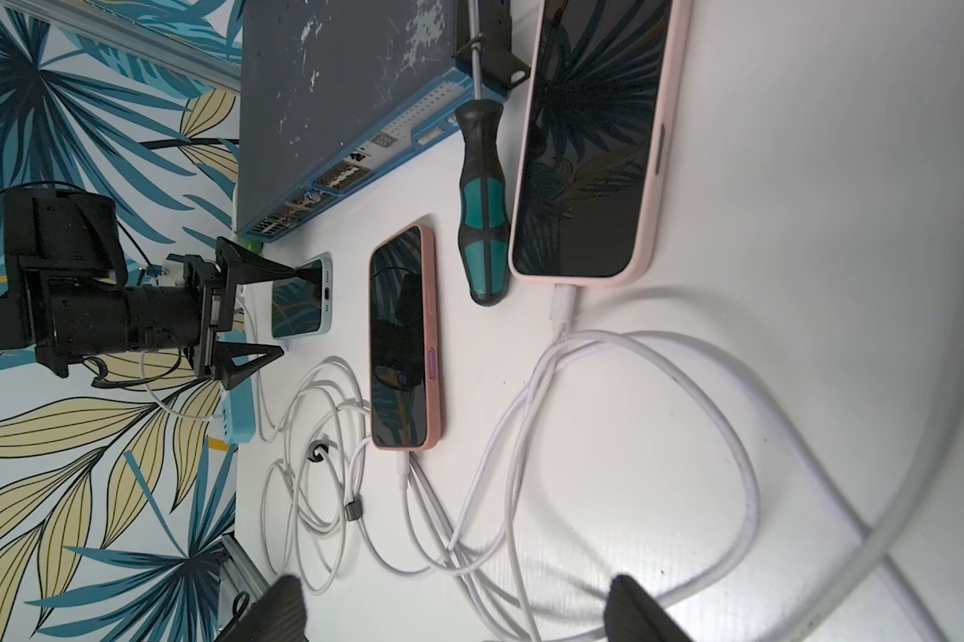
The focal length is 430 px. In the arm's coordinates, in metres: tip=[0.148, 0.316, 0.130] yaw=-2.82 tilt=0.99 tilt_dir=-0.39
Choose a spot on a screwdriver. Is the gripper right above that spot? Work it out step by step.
Screwdriver: at (481, 185)
Where the gripper would land: (677, 511)
Error right in the image: about -0.078 m
Error up in the image: about 0.148 m
Image right, in the arm's axes = (cos(yaw), sin(yaw)) = (cos(-2.82), sin(-2.82)) = (-0.949, -0.316)
Image up, in the arm's axes = (-sin(yaw), cos(yaw)) = (0.316, -0.949)
Move = error right * image right + error up * image up = -0.078 * (-0.949, -0.316) + 0.148 * (0.316, -0.949) = (0.121, -0.116) m
New position = tip + move = (0.148, 0.316) + (0.121, -0.116) = (0.269, 0.200) m
Distance to move = sqrt(0.121^2 + (-0.116)^2) = 0.168 m
Lined up (within 0.02 m)? 0.168 >= 0.02, so no
